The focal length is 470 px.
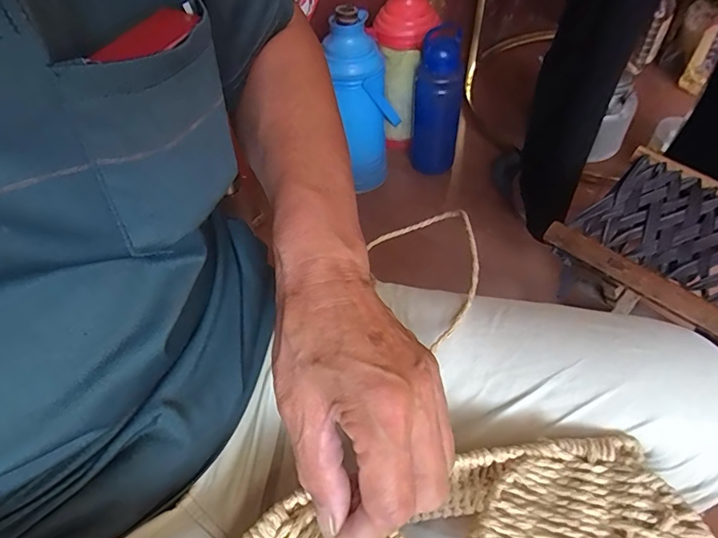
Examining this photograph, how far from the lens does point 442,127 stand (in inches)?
41.30

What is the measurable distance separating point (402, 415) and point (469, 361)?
11.7cm

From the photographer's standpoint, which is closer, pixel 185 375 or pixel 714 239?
pixel 185 375

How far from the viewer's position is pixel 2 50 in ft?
0.536

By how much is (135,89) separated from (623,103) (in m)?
1.144

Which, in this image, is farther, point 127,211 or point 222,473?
point 222,473

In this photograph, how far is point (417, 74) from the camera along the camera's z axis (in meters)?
0.999

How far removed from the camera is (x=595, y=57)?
648 mm

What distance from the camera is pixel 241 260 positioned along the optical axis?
376mm

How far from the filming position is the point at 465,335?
33.3cm

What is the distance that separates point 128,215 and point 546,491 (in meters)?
0.264

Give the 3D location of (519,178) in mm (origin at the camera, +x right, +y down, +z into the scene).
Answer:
(339, -192, 1000)

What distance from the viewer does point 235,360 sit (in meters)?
0.317

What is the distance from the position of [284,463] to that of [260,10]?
317mm

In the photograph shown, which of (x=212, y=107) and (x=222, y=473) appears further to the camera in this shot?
(x=222, y=473)

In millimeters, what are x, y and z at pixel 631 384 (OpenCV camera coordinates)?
(167, 71, 291)

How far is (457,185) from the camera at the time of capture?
120.2 cm

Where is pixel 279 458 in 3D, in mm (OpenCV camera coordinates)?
(-58, 138, 345)

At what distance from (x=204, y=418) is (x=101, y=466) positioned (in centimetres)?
5.7

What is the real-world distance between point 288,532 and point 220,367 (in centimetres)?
10.5

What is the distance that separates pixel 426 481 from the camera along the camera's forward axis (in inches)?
9.16

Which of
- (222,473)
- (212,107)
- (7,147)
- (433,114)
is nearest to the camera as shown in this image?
(7,147)

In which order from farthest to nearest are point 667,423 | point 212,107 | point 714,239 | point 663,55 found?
point 663,55
point 714,239
point 667,423
point 212,107
